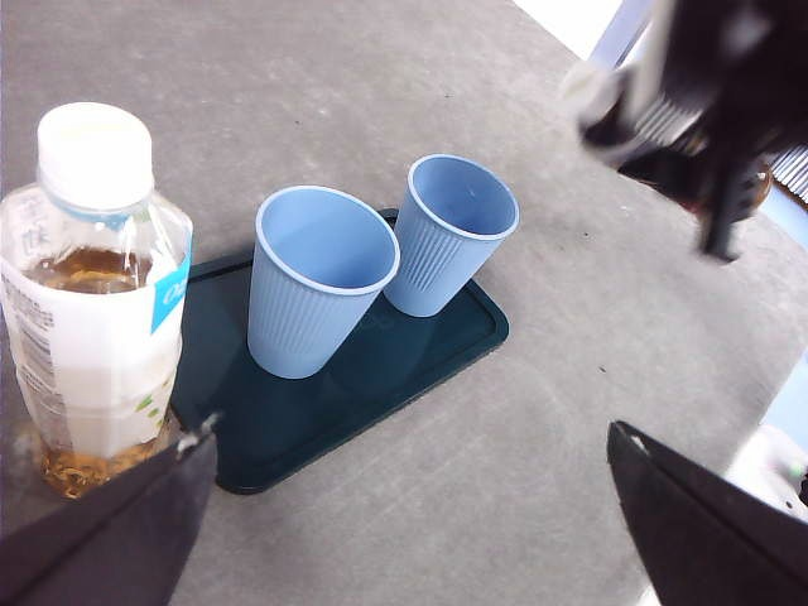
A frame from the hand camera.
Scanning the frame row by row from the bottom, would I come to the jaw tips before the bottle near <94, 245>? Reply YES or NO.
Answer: YES.
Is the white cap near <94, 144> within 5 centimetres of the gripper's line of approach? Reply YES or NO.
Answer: NO.
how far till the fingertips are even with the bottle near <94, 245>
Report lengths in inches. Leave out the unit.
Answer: 3
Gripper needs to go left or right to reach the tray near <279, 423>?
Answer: left
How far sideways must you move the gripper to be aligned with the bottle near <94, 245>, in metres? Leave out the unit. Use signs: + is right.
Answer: -0.10
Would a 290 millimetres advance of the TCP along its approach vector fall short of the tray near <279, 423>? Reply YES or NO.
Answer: NO.
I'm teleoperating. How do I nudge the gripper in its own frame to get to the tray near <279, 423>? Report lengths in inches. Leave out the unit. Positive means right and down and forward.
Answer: (-3, 5, 8)
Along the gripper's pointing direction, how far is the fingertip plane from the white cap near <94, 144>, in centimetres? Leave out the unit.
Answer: 7
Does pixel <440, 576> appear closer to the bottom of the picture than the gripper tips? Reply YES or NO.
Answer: YES.
